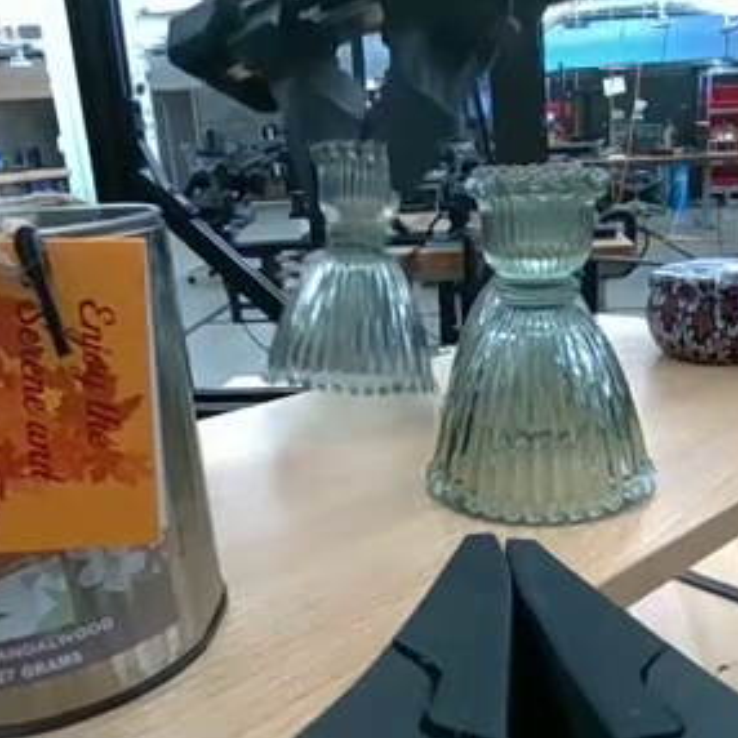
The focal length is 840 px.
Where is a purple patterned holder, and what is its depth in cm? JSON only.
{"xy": [710, 308], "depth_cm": 38.3}
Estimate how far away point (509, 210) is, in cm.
23.1
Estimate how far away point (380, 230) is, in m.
0.322
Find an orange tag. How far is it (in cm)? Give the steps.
Pixel: (39, 437)
Opposite edges: (28, 288), (43, 551)
Span in the image = sqrt((43 - 28)^2 + (551 - 288)^2) = 263 px
Real span: about 4.2 cm
Depth = focal length * real span / span in the image = 840 * 4.2 / 263 = 13.4 cm
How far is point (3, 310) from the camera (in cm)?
12.5
